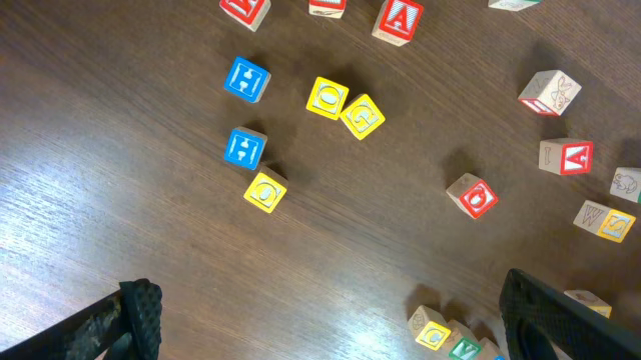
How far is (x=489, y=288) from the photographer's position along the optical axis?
1.239 feet

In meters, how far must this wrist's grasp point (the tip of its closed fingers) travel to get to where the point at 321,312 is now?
0.305

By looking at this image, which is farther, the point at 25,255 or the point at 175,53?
the point at 25,255

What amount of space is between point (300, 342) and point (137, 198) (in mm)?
245

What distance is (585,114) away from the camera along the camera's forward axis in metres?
0.332

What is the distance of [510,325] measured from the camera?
0.084 meters

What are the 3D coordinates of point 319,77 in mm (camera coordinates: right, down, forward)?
(-1, -90, 283)

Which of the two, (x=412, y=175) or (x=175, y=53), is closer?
(x=175, y=53)

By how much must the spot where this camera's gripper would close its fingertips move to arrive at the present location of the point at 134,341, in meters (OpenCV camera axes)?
(-0.046, 0.006, -0.015)

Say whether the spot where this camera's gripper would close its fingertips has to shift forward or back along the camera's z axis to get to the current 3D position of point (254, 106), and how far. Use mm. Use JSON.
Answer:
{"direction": "forward", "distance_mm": 221}

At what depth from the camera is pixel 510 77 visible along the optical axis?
31.9cm

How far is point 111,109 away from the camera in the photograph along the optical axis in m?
0.311

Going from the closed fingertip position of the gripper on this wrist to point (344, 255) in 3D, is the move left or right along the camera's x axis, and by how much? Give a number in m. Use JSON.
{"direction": "right", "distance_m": 0.026}

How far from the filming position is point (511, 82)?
0.321m

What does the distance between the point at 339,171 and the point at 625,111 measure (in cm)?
30.2

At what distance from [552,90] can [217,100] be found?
311 mm

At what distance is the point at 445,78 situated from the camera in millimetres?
318

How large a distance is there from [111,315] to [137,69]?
29.5 cm

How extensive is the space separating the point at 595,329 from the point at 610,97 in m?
0.380

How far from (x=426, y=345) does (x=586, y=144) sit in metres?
0.262

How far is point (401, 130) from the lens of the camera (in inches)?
12.92

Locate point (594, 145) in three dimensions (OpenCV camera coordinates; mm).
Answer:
(289, -38, 340)

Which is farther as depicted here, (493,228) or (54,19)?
(493,228)

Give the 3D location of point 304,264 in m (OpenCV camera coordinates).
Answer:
(-0.018, 0.092, 0.360)

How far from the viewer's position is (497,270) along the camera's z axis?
1.221 ft
